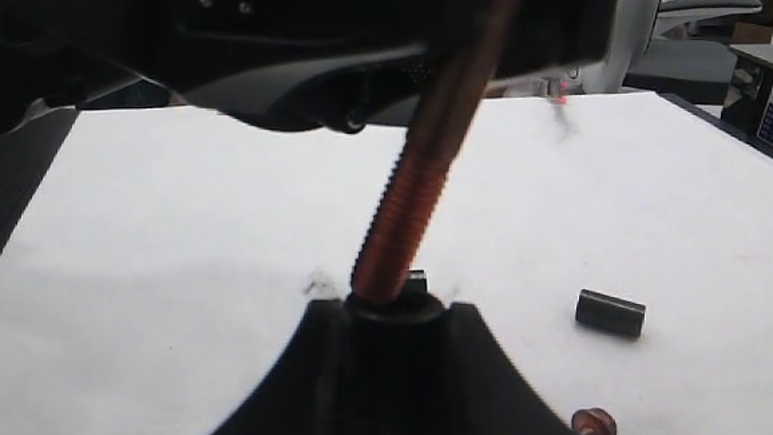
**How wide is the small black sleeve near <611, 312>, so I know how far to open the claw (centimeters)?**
1.9 cm

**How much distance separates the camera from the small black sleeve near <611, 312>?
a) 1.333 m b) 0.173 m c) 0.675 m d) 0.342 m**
d)

